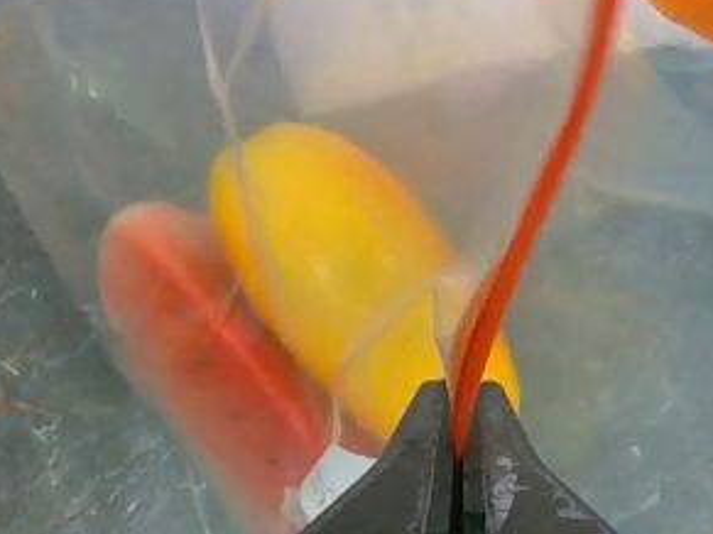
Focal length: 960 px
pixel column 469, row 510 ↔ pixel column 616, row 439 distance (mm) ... 356
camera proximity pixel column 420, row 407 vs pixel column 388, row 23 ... pixel column 420, row 407
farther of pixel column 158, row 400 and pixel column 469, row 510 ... pixel column 158, row 400
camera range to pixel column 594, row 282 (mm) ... 441
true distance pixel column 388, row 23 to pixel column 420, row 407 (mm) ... 292
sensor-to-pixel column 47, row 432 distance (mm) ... 375
